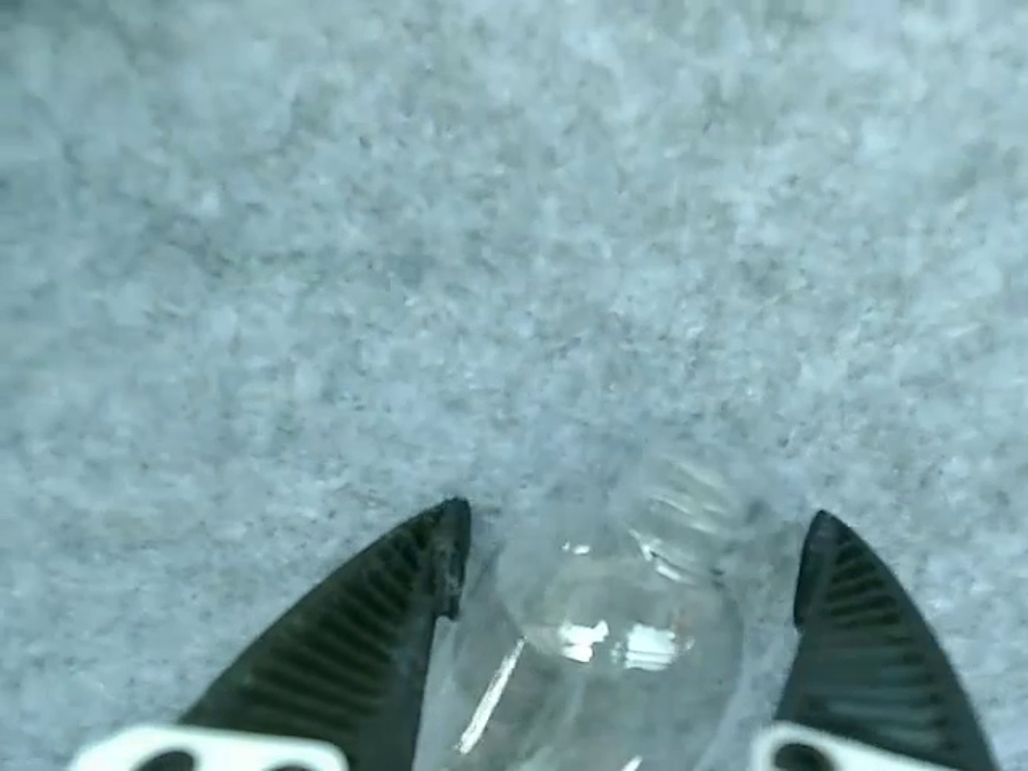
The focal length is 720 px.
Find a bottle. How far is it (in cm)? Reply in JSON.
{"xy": [607, 619], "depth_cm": 12.0}
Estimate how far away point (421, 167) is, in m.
0.101
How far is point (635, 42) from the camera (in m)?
0.096
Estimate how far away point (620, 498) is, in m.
0.119
